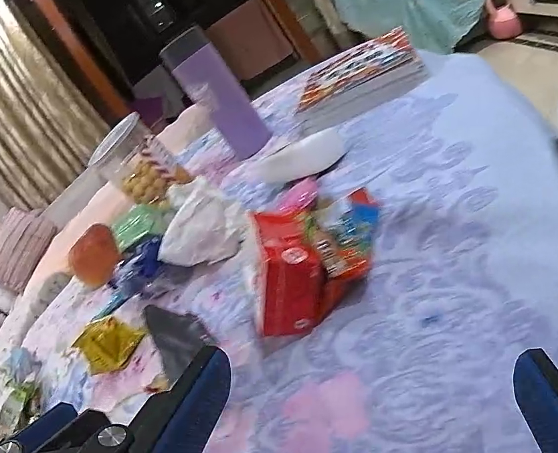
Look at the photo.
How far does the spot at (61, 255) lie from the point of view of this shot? 77 inches.
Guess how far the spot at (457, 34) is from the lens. 64 inches.
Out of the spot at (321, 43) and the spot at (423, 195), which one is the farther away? The spot at (321, 43).
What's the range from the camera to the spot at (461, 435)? 5 inches.
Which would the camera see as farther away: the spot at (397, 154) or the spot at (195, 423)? The spot at (397, 154).
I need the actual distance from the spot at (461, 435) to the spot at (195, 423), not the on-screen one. 4 inches.
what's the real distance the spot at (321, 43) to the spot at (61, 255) 86 inches.
